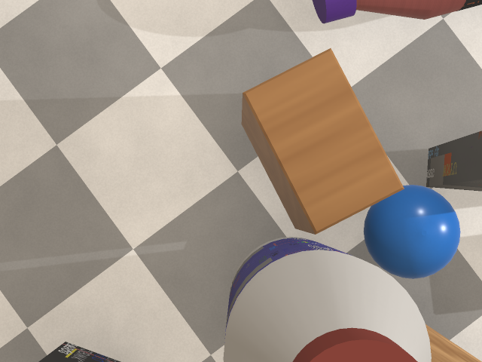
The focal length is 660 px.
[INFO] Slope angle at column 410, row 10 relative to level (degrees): 80
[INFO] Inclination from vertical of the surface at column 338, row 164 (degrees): 90
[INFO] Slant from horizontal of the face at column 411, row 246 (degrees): 23
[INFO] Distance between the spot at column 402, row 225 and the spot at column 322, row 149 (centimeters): 6.3
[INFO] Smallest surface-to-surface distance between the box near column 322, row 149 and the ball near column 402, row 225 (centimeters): 0.4
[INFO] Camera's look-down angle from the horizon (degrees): 87
